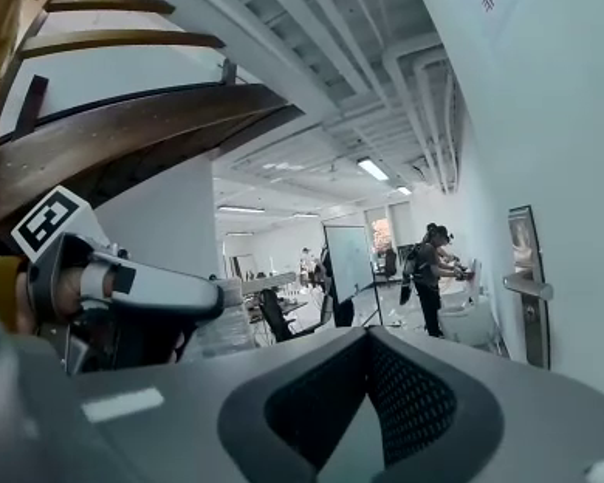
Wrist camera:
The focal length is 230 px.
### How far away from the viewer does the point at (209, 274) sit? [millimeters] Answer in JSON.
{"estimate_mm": 2553}

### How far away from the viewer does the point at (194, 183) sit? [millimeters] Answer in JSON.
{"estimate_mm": 2472}

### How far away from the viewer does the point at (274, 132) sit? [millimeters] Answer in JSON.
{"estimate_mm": 2165}

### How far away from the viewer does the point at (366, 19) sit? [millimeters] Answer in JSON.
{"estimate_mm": 1099}

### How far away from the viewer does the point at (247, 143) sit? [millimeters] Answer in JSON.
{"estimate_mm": 2321}

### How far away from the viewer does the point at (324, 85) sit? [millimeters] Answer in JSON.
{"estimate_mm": 1710}

